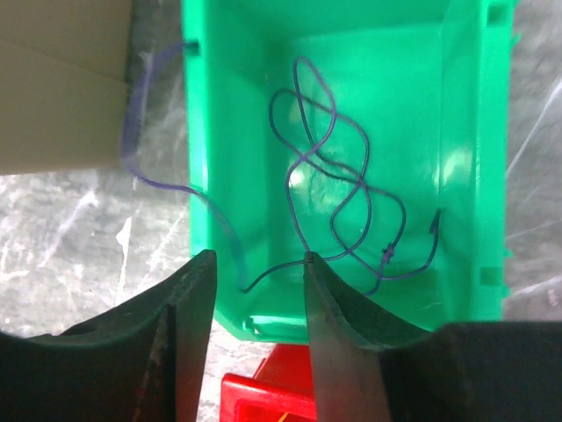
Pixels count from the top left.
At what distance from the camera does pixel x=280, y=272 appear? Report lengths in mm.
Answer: 228 millimeters.
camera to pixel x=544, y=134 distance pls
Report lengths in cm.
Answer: 19.6 centimeters.
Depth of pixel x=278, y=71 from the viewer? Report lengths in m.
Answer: 0.219 meters.
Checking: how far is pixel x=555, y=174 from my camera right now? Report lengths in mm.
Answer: 196 millimeters.
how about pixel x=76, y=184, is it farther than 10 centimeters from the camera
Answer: Yes.
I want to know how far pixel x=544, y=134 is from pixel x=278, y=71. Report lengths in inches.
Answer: 5.7 inches.
